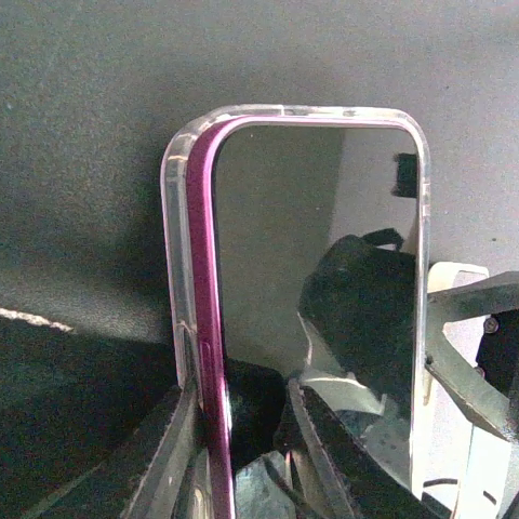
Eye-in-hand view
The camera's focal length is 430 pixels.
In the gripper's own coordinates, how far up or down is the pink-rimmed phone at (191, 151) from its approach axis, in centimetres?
5.4cm up
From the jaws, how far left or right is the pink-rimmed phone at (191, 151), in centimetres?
1.0cm left
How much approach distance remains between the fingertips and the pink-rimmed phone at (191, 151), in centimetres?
1.6cm
